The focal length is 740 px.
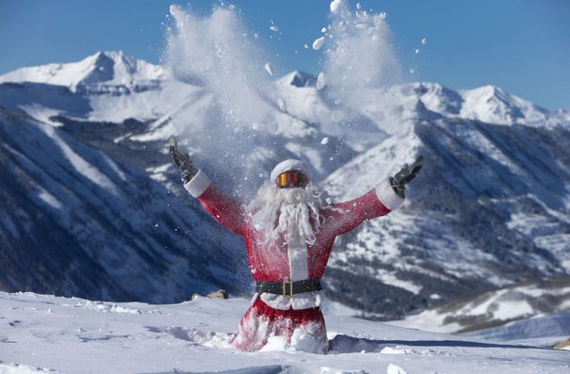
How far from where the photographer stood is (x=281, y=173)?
880 cm

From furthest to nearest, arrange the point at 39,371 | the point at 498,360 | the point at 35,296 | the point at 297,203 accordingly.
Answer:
1. the point at 35,296
2. the point at 297,203
3. the point at 498,360
4. the point at 39,371

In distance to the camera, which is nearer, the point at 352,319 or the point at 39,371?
the point at 39,371

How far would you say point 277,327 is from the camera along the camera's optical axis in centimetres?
826

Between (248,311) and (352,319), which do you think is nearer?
(248,311)

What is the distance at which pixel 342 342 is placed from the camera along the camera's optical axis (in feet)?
28.3

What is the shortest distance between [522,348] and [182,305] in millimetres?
5377

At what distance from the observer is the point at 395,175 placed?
27.2 ft

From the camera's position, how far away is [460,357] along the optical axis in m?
7.33

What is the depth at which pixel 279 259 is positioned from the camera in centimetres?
838

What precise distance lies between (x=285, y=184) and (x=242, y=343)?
1.89m

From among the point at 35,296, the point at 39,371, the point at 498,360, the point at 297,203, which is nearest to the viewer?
the point at 39,371

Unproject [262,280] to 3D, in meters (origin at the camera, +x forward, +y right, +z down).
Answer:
(8.53, -0.26, 1.07)

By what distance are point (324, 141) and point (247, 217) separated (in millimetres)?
2706

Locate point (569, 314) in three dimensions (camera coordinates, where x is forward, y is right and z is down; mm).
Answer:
(50281, 19232, 8597)

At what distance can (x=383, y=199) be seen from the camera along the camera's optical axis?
830 cm

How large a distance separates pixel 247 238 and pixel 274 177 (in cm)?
82

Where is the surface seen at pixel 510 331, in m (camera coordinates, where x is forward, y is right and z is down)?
(54.41, 16.47, 10.54)

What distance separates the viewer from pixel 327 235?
8.49m

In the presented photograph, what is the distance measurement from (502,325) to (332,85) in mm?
50539

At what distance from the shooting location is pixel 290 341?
309 inches

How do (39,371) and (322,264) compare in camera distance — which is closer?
(39,371)

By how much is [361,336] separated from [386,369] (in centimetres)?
341
